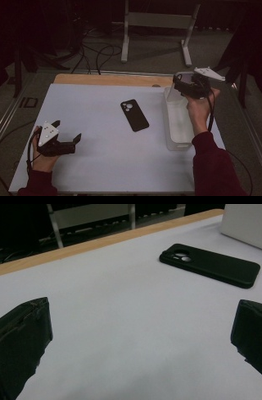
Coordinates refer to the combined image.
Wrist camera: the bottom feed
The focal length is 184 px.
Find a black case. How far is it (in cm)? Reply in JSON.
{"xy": [210, 264], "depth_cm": 32.3}
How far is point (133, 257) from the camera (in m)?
0.375
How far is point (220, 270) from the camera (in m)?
0.308
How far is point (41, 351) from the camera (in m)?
0.080
